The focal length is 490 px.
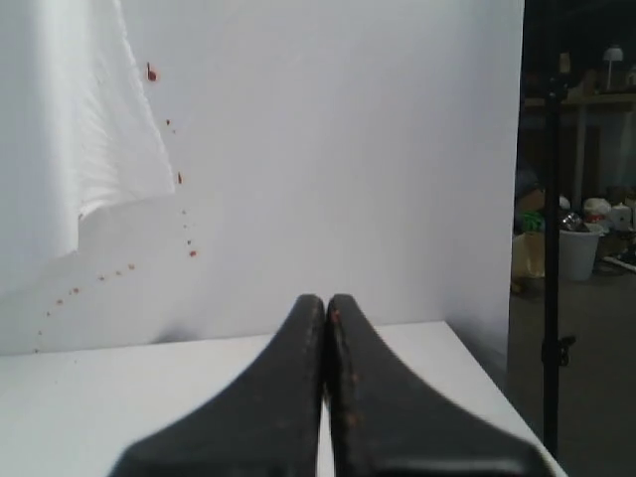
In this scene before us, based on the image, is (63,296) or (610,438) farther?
(610,438)

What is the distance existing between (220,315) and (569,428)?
5.155ft

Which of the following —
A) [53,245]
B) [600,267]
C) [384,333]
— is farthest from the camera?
[600,267]

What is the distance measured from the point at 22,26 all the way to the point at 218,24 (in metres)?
0.210

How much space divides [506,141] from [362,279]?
0.283 meters

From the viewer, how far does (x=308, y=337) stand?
0.093 m

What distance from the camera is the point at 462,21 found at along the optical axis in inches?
25.07

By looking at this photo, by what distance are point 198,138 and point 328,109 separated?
176mm

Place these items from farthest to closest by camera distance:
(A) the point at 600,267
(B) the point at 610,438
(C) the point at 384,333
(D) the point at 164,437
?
(A) the point at 600,267 → (B) the point at 610,438 → (C) the point at 384,333 → (D) the point at 164,437

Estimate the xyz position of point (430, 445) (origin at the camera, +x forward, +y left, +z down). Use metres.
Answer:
(0.056, -0.013, 0.026)

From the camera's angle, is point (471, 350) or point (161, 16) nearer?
point (161, 16)

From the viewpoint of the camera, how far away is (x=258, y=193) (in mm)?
677

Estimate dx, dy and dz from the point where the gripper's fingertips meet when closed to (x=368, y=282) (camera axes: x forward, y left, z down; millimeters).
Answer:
(614, -74, 61)

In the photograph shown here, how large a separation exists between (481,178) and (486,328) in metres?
0.243

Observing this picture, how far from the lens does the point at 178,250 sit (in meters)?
0.690

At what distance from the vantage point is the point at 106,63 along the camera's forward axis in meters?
0.573

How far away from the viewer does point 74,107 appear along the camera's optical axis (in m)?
0.552

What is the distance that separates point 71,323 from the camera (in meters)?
0.704

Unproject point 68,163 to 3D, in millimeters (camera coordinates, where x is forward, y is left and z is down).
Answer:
(548, 277, -63)

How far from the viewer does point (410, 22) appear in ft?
2.068

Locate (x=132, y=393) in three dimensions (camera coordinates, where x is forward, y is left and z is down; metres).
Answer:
(0.605, 0.227, 0.212)

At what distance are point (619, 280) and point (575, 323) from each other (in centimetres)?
86.3

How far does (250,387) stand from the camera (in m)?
0.075

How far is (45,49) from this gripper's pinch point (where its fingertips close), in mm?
532

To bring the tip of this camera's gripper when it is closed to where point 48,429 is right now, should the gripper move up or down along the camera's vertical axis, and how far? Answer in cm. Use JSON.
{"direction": "down", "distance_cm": 19.5}

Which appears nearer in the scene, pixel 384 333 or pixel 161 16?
pixel 161 16

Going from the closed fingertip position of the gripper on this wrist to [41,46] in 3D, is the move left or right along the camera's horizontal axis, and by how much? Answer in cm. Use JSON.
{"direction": "left", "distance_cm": 28.9}
